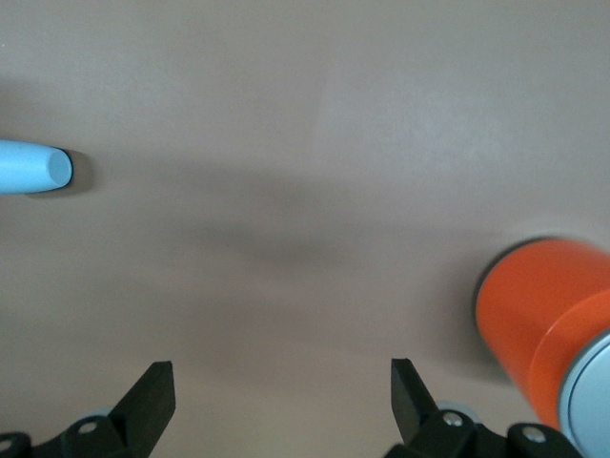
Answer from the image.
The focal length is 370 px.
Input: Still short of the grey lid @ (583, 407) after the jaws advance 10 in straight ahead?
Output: no
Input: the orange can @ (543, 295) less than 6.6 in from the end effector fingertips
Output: no
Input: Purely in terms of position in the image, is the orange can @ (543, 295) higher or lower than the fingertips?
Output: higher
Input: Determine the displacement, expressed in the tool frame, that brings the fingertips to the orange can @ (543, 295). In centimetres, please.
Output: 24.0 to the right, 2.4 down, 18.4 forward
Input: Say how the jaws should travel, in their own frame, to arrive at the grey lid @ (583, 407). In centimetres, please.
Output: 23.1 to the right, 9.5 down, 11.4 forward
